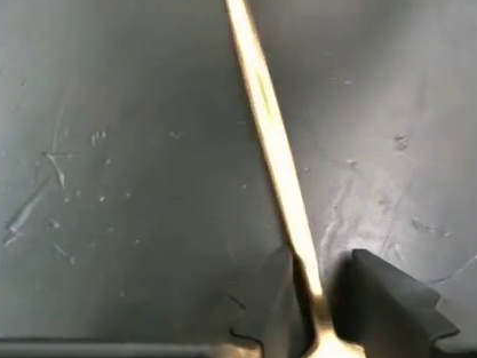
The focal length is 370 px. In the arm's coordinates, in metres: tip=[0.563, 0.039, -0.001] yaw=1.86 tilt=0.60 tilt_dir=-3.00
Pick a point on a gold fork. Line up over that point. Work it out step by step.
Gold fork: pixel (281, 166)
Spot straight below the gripper: (323, 264)
Gap right in the picture ≈ -0.014 m
Gap up in the picture ≈ 0.024 m
Picture right, in the arm's axes = (cos(yaw), sin(yaw)) = (cos(1.86), sin(1.86)) = (-0.285, 0.958)
Picture up, in the arm's axes = (-sin(yaw), cos(yaw)) = (-0.958, -0.285)
Move = gap right × picture right + gap up × picture up = -0.014 × (-0.285, 0.958) + 0.024 × (-0.958, -0.285) = (-0.019, -0.020) m
Goal = tip + move = (0.563, 0.039) + (-0.019, -0.020) = (0.544, 0.019) m
Length of the move = √((-0.019)² + (-0.020)²) = 0.028 m
Lined up before moving (within 0.02 m)? 0.028 ≥ 0.02, so no
